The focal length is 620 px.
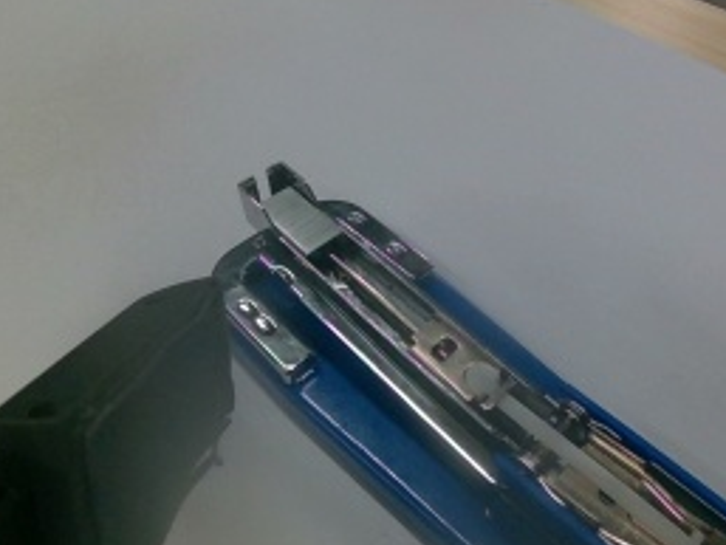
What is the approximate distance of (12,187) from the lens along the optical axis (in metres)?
0.236

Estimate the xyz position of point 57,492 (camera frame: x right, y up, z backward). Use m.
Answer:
(-0.029, -0.021, -0.063)

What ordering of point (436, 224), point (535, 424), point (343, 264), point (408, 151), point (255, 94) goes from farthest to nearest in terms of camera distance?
point (255, 94) → point (408, 151) → point (436, 224) → point (343, 264) → point (535, 424)

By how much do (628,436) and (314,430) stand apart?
0.256 feet

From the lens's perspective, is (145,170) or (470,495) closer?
(470,495)

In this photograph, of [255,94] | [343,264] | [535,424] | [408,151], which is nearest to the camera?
[535,424]

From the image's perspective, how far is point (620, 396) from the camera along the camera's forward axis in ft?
0.525

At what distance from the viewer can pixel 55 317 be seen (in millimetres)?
195

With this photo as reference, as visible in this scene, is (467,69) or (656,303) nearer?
(656,303)

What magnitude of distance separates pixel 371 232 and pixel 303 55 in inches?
5.32

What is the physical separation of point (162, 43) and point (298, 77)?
72mm

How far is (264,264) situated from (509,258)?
0.077 meters

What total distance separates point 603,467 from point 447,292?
6.8 cm

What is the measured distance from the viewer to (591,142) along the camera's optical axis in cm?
22.9

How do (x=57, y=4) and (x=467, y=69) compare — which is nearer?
(x=467, y=69)

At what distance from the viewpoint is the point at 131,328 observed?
0.261 feet

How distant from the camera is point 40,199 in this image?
231 millimetres

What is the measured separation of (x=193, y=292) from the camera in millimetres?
88

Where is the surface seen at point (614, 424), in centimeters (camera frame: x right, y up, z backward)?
(5.2, -3.2, -12.2)

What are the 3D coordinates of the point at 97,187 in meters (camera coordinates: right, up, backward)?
(-0.094, 0.030, -0.233)

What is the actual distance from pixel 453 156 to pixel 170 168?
0.105 m

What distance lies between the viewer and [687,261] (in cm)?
18.7

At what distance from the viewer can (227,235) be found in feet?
0.696
